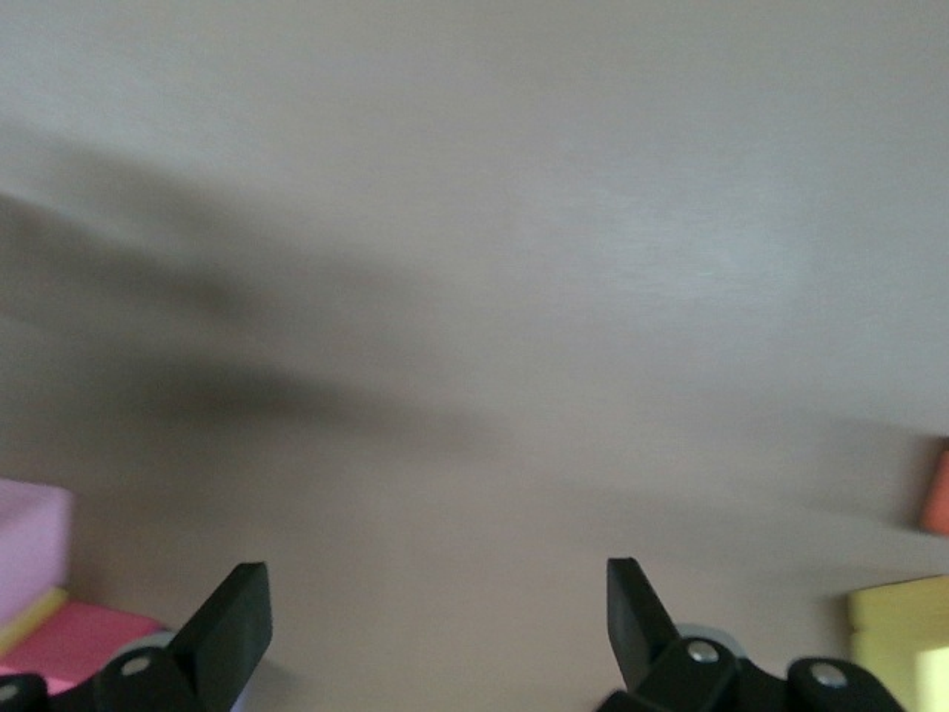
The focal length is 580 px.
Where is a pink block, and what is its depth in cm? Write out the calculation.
Pixel: (34, 511)
Edge pixels: (35, 484), (35, 600)
Apparent span = 600 - 484 = 116 px
True span ≈ 7.1 cm
Distance = focal length * true span / apparent span = 580 * 7.1 / 116 = 35.5 cm
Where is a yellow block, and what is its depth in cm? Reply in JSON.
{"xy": [51, 601], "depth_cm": 35.2}
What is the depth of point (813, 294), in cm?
33.8
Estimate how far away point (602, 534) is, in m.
0.363
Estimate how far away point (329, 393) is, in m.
0.340
